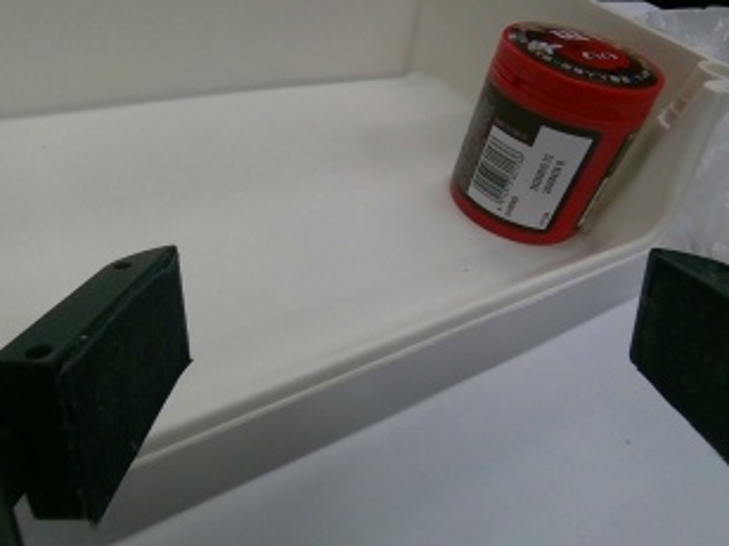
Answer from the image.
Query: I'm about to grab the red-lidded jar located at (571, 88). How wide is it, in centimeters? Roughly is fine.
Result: 6 centimeters
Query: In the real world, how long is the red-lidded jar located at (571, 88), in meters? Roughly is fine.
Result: 0.09 meters
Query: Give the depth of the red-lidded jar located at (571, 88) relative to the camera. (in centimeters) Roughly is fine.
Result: 18 centimeters
